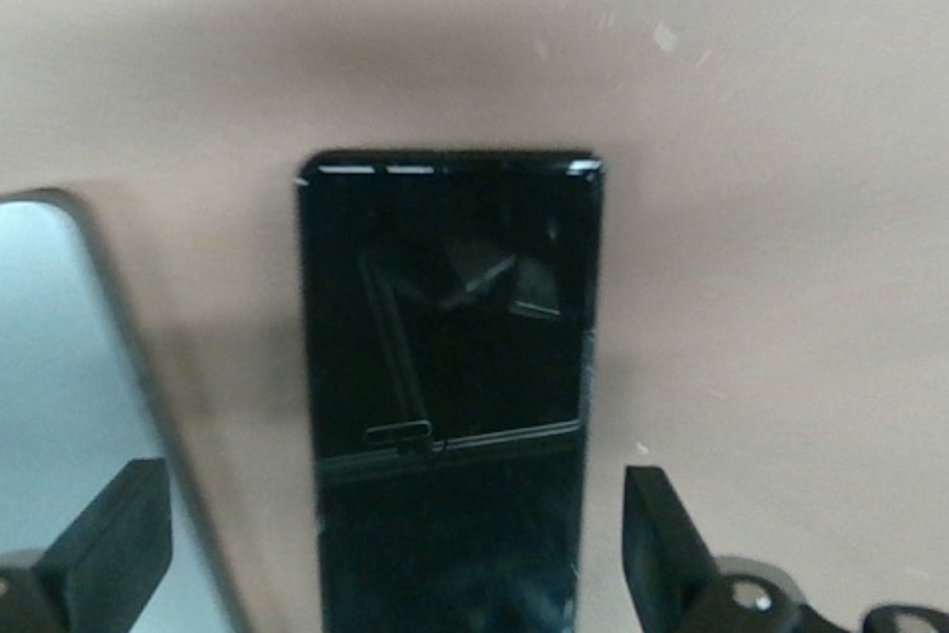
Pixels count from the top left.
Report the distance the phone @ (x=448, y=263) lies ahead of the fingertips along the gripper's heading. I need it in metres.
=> about 0.023 metres
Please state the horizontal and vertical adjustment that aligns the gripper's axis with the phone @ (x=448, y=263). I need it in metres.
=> right: 0.009 metres; up: 0.043 metres
